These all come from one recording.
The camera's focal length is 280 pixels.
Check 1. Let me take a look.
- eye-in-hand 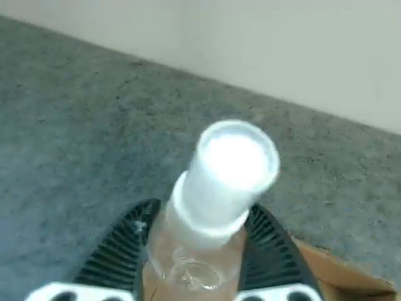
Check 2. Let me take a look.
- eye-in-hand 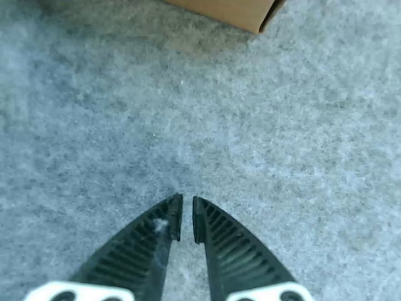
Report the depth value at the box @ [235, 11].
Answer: approx. 13.4 cm
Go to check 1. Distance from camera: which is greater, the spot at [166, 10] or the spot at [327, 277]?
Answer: the spot at [166, 10]
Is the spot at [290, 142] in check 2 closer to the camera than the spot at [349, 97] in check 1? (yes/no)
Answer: yes
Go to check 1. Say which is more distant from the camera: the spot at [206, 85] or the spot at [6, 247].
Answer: the spot at [206, 85]
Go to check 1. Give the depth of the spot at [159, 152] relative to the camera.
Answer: approx. 26.9 cm
